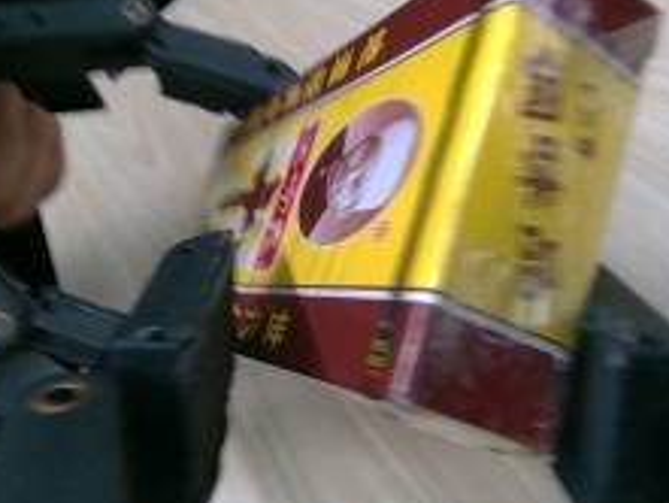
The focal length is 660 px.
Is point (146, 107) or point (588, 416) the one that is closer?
point (588, 416)

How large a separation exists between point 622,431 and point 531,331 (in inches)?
0.56

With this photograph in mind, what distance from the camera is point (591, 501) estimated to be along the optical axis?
0.252 feet

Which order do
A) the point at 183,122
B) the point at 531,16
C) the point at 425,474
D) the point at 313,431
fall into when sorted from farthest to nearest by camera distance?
the point at 183,122 → the point at 313,431 → the point at 425,474 → the point at 531,16

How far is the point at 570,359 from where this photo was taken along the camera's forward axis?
75mm

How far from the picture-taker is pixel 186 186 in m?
0.302

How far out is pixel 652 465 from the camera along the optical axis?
0.243 ft

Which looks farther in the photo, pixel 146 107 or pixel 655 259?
pixel 146 107

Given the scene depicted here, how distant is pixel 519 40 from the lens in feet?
0.220

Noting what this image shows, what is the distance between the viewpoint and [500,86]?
0.218ft

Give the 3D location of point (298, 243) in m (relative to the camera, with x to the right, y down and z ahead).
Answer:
(-0.005, -0.001, 0.094)

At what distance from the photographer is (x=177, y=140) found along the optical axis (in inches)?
12.95

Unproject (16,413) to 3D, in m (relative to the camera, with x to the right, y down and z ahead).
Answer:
(-0.033, 0.017, 0.067)

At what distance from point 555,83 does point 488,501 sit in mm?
121

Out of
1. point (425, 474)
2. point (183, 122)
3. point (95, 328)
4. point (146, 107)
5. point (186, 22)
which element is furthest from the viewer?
point (186, 22)

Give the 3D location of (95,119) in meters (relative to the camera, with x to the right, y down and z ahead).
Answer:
(-0.147, -0.081, 0.395)

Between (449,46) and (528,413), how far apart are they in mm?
42

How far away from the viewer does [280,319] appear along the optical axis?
91mm

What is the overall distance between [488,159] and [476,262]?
0.67 inches

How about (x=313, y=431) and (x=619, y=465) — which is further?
(x=313, y=431)

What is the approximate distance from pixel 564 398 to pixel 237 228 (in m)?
0.076

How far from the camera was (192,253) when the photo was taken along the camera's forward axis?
0.098 m

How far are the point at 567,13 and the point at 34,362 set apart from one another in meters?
0.129
